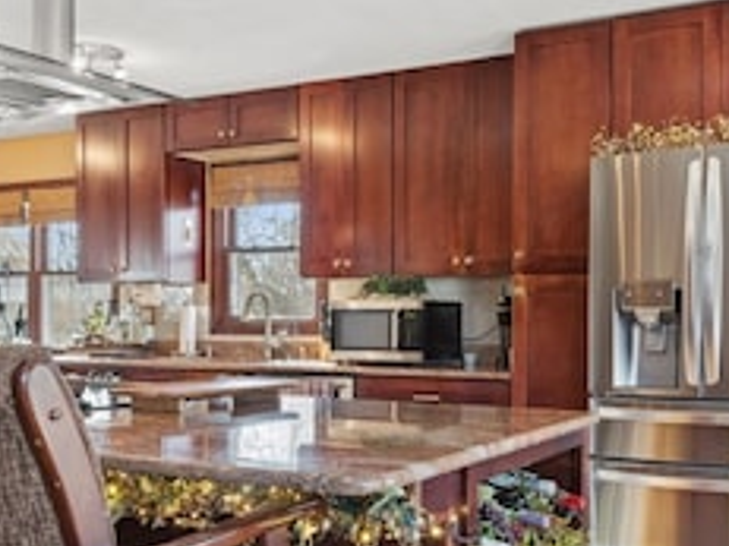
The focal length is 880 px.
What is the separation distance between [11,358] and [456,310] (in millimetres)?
3554

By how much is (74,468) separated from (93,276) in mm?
5057

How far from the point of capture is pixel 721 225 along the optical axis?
3048 mm

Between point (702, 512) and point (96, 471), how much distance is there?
2494 mm

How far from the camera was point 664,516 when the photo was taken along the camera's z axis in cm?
311

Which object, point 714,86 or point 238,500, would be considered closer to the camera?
point 238,500

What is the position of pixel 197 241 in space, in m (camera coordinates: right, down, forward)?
(-0.99, -0.19, 5.90)

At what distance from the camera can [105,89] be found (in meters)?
2.35

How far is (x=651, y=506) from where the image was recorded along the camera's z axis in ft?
10.3

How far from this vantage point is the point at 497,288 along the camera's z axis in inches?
181

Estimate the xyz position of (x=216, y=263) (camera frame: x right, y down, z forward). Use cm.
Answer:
(-88, -5, 590)

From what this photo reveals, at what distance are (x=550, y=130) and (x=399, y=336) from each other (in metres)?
1.37

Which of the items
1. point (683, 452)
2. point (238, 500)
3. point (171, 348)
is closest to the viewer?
point (238, 500)

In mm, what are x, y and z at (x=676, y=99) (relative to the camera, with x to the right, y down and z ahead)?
(1287, -714, 3437)

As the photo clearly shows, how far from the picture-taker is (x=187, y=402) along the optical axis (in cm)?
223

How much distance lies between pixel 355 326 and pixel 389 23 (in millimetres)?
1586

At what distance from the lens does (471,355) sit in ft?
15.2

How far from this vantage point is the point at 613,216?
10.9 feet

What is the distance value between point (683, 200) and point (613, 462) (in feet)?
3.40

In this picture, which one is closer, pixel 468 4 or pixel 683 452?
pixel 683 452

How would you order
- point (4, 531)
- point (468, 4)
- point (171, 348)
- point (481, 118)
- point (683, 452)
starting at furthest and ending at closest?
point (171, 348) > point (481, 118) > point (468, 4) > point (683, 452) > point (4, 531)

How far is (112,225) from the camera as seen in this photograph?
5.91 metres

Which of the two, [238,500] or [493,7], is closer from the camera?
[238,500]
